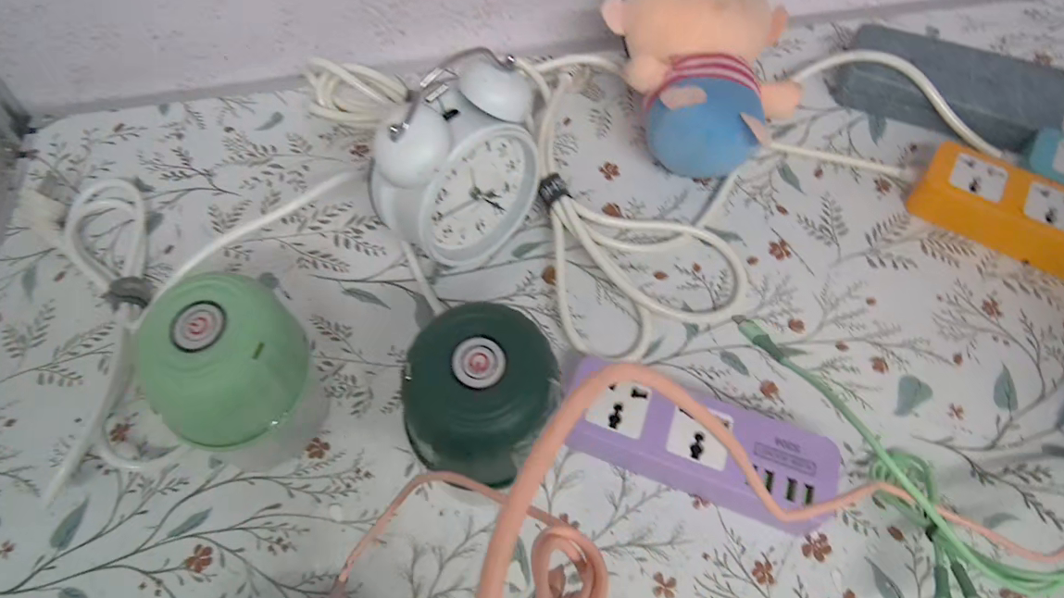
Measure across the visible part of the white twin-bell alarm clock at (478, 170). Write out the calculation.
Physical size ≈ 10.7 cm
Edges: (405, 104), (526, 214)
Size in the image = √((526 − 405)² + (214 − 104)²) = 164 px
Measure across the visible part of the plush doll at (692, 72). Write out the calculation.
Physical size ≈ 10.3 cm
Edges: (639, 92), (773, 44)
Size in the image = √((773 − 639)² + (92 − 44)²) = 142 px
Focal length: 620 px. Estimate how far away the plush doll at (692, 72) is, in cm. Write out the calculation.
Depth = focal length × physical size ÷ size in the image = 620 × 10.3 ÷ 142 = 45.0 cm
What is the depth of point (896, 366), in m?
0.412
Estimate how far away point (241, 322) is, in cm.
32.6
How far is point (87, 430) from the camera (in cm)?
41.3
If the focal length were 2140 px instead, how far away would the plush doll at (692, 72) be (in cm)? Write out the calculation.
Depth = focal length × physical size ÷ size in the image = 2140 × 10.3 ÷ 142 = 155.2 cm
